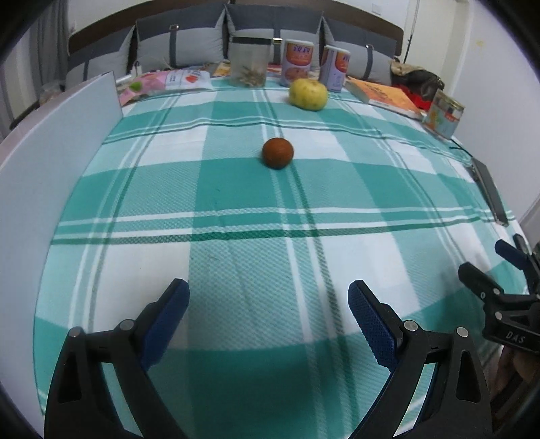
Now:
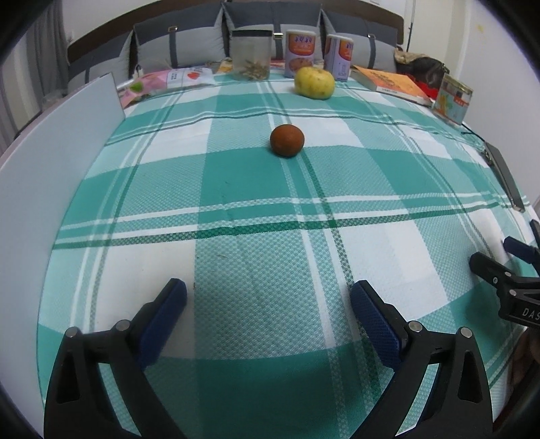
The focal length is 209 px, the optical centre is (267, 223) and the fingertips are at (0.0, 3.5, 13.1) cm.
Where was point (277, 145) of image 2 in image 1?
[268, 157]
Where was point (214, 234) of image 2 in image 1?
[207, 238]
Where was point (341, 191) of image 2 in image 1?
[324, 203]
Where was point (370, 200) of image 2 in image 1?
[351, 212]
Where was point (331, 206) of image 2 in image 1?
[314, 217]
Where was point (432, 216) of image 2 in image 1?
[410, 229]
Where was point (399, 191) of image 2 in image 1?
[380, 204]
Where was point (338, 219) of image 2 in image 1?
[320, 229]
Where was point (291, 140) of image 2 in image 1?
[281, 153]
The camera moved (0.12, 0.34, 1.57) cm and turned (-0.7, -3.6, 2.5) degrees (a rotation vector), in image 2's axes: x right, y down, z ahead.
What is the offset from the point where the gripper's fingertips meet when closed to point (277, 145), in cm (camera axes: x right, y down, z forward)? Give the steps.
Match in image 1: (268, 157)
Lens distortion: small
With the camera's turn undone = (268, 157) rotated by (0.7, 3.6, -2.5) degrees = (278, 154)
Parallax in y = 154 − 145 = 9 px, too small to triangulate
Depth by eye ≈ 17.9 cm
Right of the camera ≈ 0.9 cm
Down from the camera ≈ -7.0 cm
From the fingertips = (right, down, depth) − fingertips = (0.9, -7.0, 17.9) − (0.0, 3.5, 13.1) = (0.9, -10.5, 4.8) cm
Between the fingers? no
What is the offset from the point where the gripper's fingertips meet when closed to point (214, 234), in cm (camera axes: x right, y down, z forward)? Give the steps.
Match in image 1: (207, 238)
Lens distortion: small
With the camera's turn undone = (207, 238) rotated by (0.7, 3.6, -2.5) degrees = (222, 237)
Parallax in x = 222 − 214 = 8 px, too small to triangulate
Depth by eye ≈ 13.6 cm
Right of the camera = (x − centre x) × depth ÷ focal length = (214 − 267) × 13.6 ÷ 209 = -3.4 cm
Down from the camera = (y − centre y) × depth ÷ focal length = (234 − 223) × 13.6 ÷ 209 = 0.7 cm
From the fingertips = (right, down, depth) − fingertips = (-3.4, 0.7, 13.6) − (0.0, 3.5, 13.1) = (-3.4, -2.8, 0.5) cm
Between the fingers? no
